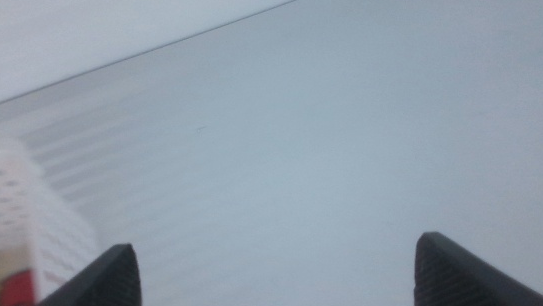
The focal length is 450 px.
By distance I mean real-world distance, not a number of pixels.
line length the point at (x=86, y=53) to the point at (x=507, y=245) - 44.4 cm
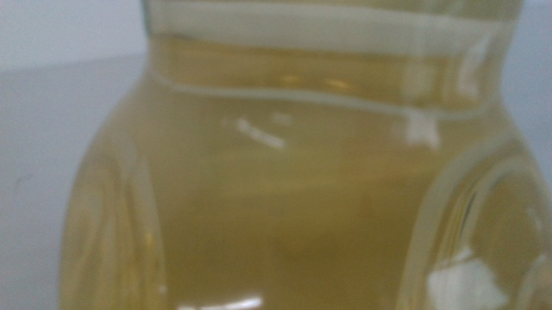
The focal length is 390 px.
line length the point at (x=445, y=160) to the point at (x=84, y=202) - 24.1 cm
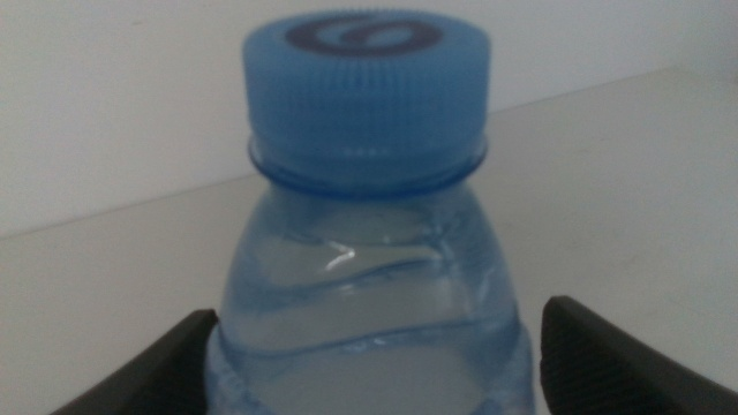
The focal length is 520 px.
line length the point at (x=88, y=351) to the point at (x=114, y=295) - 3.7 cm
